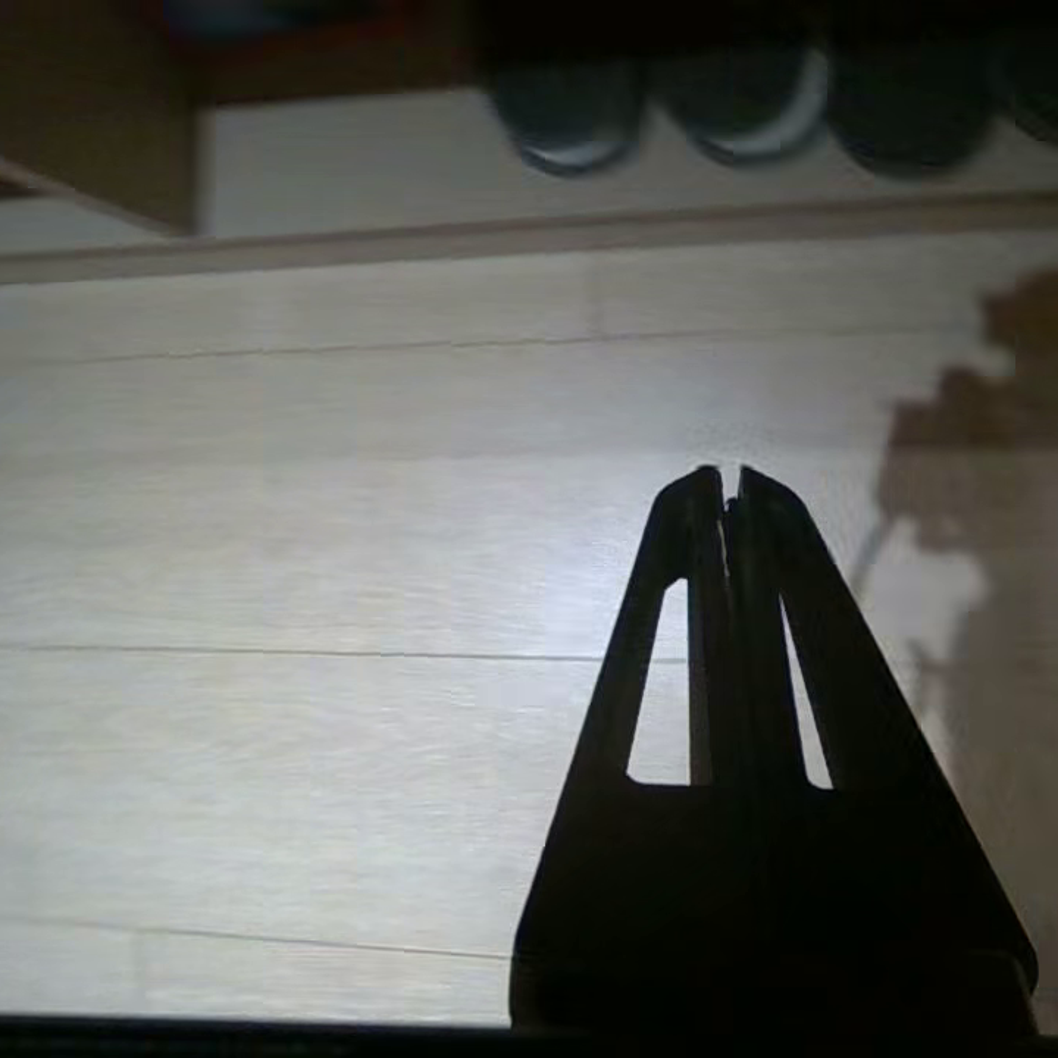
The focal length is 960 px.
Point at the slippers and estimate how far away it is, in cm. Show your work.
Position in the image: (977, 102)
Edge pixels: (832, 91), (993, 104)
Apparent size = sqrt((993 - 832)^2 + (104 - 91)^2) = 162 px
Physical size: about 8.1 cm
Depth = focal length * physical size / apparent size = 960 * 8.1 / 162 = 48.0 cm
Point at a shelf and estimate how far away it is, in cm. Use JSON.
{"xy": [121, 99], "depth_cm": 47.4}
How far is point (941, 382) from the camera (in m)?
0.58
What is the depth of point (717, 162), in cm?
51.9
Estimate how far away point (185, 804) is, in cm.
68.2
